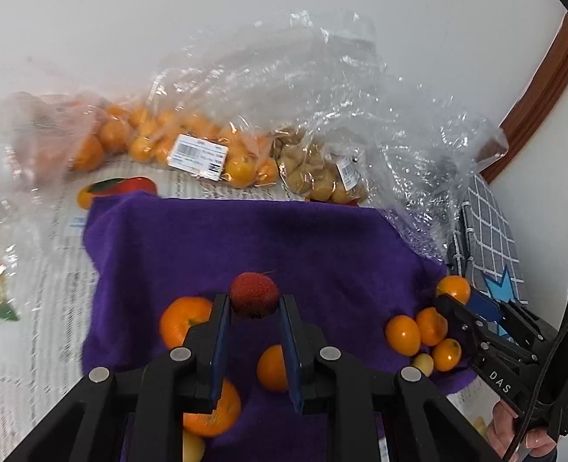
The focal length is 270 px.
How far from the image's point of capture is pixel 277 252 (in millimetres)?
245

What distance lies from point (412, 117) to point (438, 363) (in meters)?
0.26

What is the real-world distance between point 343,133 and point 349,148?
0.02 meters

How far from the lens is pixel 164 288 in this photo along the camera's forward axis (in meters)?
0.19

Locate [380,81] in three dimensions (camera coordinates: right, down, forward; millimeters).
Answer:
(115, -170, 260)

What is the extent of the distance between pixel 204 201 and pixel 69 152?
0.14 meters

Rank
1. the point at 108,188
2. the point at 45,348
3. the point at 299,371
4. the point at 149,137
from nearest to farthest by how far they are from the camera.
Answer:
the point at 299,371 → the point at 45,348 → the point at 108,188 → the point at 149,137

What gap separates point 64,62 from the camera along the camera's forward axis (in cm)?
19.1

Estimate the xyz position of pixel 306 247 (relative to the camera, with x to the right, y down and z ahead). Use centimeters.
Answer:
(2.2, 1.6, 26.0)

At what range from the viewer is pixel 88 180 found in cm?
22.0

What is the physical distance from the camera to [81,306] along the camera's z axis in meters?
0.15

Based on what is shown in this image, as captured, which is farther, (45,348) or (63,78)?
(63,78)

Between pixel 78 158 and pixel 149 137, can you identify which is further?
pixel 149 137

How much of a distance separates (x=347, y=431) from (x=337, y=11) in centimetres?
36.9

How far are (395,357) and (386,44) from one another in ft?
1.25

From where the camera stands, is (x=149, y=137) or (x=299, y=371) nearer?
(x=299, y=371)

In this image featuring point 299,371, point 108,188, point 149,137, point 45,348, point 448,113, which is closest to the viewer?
point 299,371

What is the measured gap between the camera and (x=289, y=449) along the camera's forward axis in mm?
145

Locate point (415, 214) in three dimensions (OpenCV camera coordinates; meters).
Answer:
(0.158, -0.020, 0.296)

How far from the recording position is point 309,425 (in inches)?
6.36

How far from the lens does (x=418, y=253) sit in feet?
0.94

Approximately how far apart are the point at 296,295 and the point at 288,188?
13.3cm

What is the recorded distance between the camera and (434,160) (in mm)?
276
